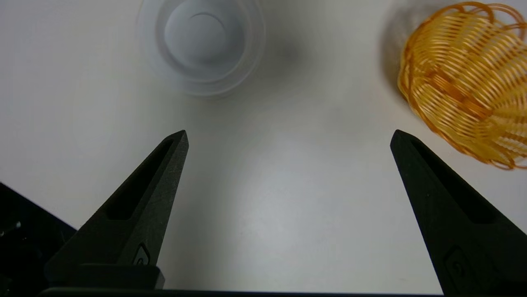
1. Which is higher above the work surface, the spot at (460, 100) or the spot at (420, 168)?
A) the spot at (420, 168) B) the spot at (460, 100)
A
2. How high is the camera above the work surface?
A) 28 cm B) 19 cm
A
